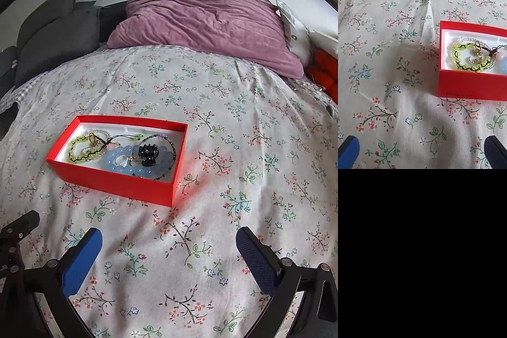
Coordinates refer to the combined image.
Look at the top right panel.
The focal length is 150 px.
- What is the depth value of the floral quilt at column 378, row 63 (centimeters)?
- 22.2 cm.
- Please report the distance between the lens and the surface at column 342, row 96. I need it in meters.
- 0.199 m.
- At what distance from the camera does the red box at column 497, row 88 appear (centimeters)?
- 16.2 cm.
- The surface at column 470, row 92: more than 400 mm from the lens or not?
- Nope.
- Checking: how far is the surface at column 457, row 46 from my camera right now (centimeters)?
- 18.9 cm.
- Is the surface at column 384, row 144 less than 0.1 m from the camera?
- Nope.
